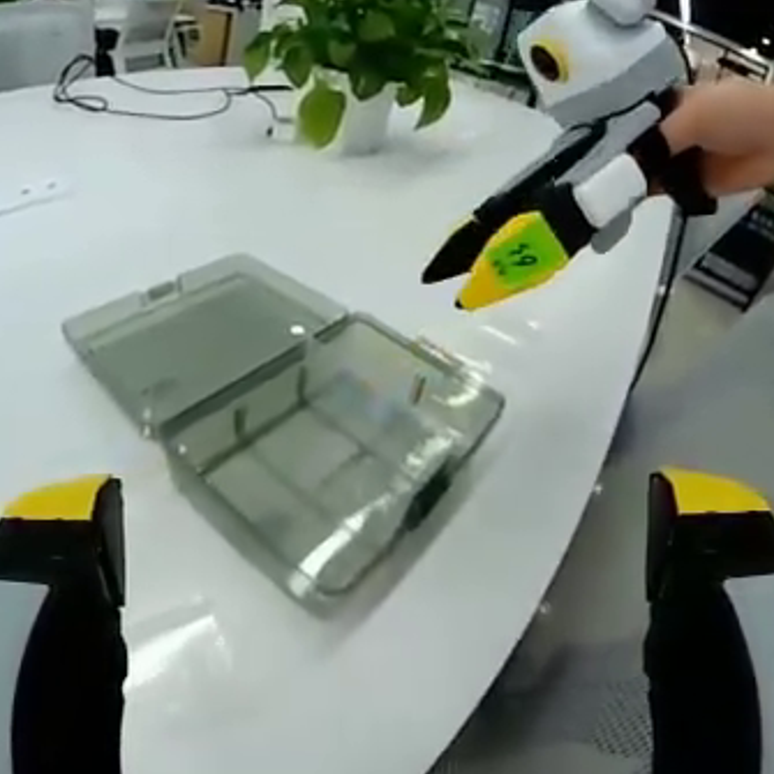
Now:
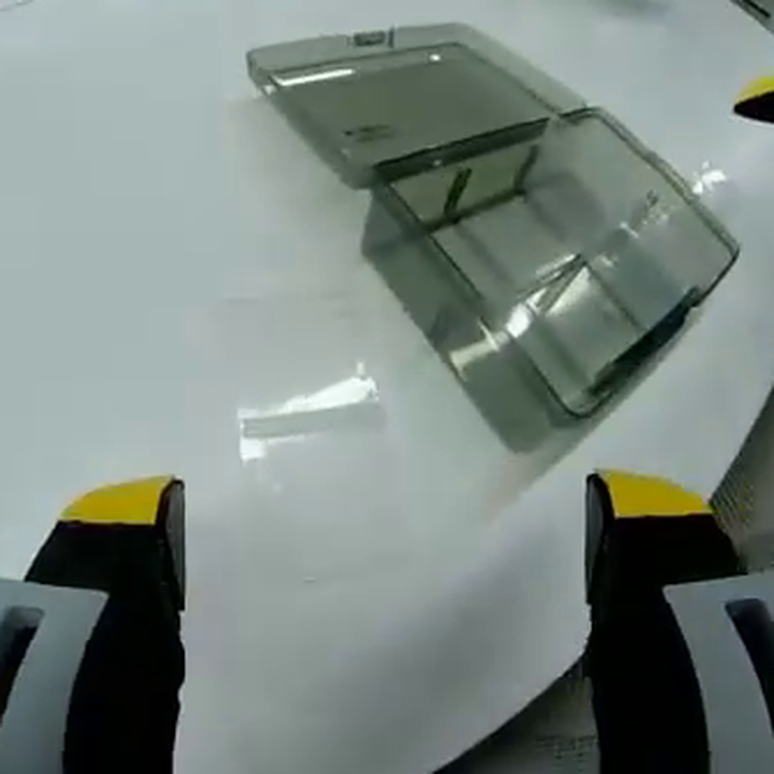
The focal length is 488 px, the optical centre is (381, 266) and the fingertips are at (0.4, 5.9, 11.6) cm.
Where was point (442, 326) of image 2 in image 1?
[238, 541]
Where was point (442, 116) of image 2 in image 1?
[222, 356]
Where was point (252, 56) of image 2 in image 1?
[66, 326]
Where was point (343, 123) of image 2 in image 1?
[141, 382]
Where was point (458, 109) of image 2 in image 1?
[237, 344]
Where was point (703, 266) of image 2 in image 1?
[470, 424]
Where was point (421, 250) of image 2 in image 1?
[208, 490]
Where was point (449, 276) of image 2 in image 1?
[230, 508]
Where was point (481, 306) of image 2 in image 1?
[258, 528]
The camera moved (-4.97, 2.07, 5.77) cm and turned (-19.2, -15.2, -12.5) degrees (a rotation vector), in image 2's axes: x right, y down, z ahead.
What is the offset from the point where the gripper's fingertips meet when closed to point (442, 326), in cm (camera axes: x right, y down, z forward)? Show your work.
Match in image 1: (238, 541)
Lens distortion: too large to triangulate
Estimated depth ~ 17.6 cm
Right of the camera = (x - centre x) * depth / focal length = (442 - 381) * 17.6 / 488 = 2.2 cm
Down from the camera = (y - centre y) * depth / focal length = (326 - 266) * 17.6 / 488 = 2.2 cm
Offset = (right, down, depth) - fingertips = (2.2, 2.2, 17.6) - (0.4, 5.9, 11.6) = (1.8, -3.7, 6.0) cm
If I closed now, would that point be between the fingertips? no
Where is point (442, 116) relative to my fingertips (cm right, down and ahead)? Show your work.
Match in image 1: (222, 356)
Lens distortion: too large to triangulate
Estimated depth ~ 24.1 cm
Right of the camera ~ 3.2 cm
Down from the camera ~ -7.7 cm
Offset = (right, down, depth) - fingertips = (3.2, -7.7, 24.1) - (0.4, 5.9, 11.6) = (2.8, -13.6, 12.5) cm
If I closed now, would that point be between the fingertips? no
